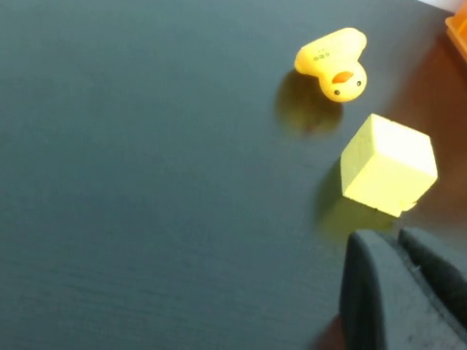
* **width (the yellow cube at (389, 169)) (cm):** 5.5
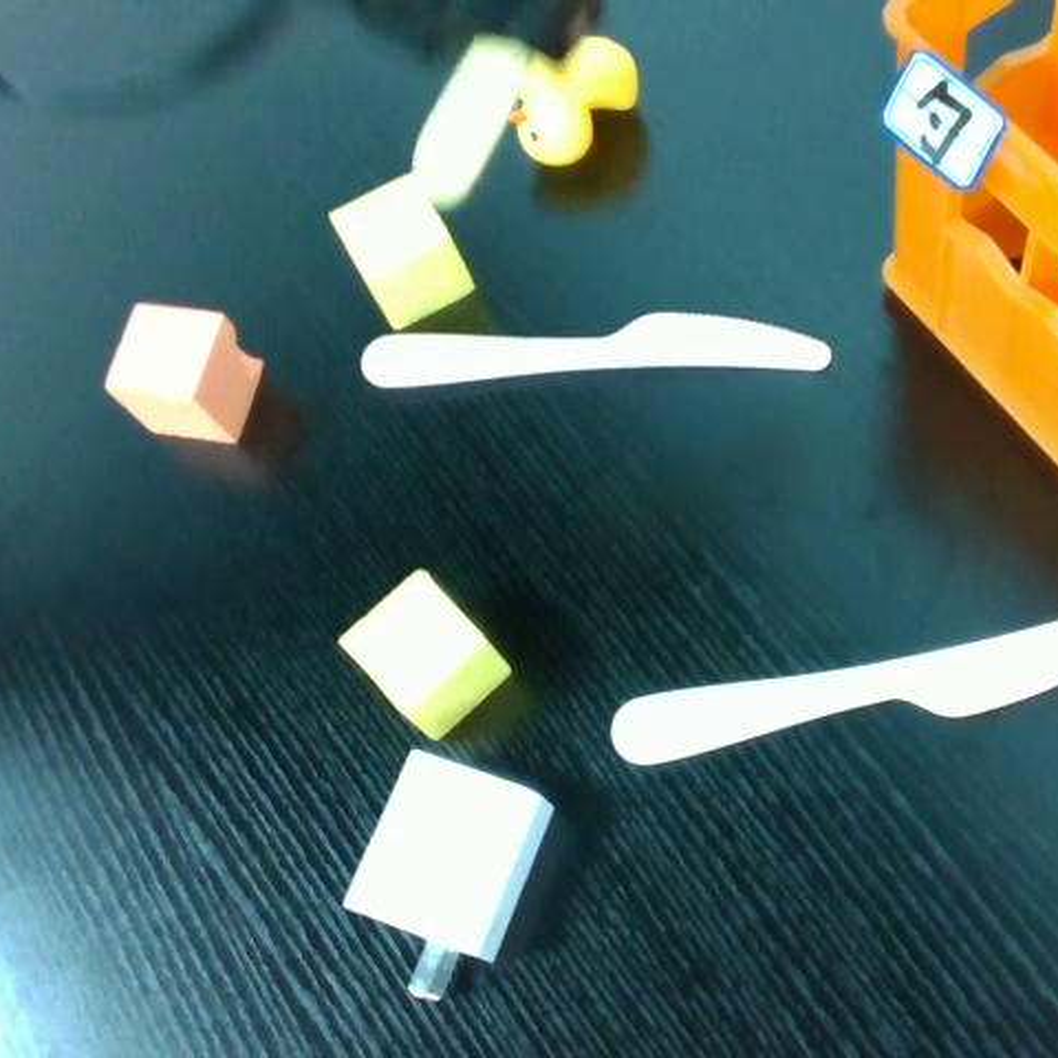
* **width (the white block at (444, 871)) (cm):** 4.7
